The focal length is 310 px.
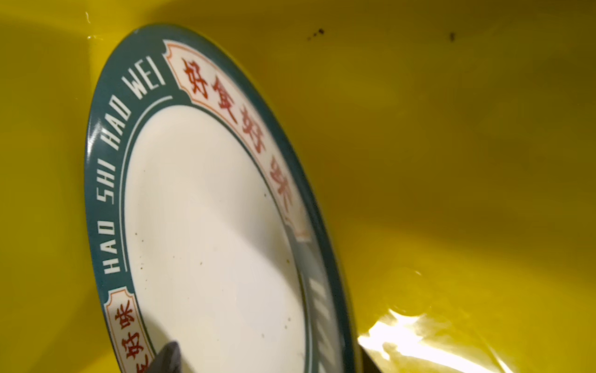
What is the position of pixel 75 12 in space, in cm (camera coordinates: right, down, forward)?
(-11.9, -8.7, 15.4)

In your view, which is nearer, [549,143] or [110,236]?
[549,143]

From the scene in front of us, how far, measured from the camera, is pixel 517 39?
105mm

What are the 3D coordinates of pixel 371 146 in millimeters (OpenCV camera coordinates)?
(28, -15, 128)

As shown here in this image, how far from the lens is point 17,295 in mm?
164

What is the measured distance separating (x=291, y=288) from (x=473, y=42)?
98 mm

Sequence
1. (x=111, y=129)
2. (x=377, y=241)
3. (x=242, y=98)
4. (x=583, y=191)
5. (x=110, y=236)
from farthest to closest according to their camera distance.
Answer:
(x=110, y=236) > (x=111, y=129) > (x=377, y=241) > (x=583, y=191) > (x=242, y=98)

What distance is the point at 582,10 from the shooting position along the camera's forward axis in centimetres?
9.8

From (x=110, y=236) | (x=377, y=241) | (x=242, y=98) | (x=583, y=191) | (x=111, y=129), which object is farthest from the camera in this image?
(x=110, y=236)

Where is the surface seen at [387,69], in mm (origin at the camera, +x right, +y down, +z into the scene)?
(32, -40, 119)

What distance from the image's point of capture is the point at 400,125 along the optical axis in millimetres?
122

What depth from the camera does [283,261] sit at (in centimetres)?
11.1

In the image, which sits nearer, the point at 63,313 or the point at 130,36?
the point at 130,36

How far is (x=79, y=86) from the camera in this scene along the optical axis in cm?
17.5

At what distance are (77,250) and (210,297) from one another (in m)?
0.11

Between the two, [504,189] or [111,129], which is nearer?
[504,189]

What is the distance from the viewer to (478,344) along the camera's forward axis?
12.8 centimetres

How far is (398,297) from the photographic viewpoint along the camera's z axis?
0.445 feet

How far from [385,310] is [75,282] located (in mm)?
192

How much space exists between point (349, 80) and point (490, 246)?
7.6cm

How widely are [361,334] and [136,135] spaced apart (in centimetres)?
13.9

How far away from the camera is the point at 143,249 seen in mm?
174

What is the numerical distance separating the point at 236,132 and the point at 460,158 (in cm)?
7.9
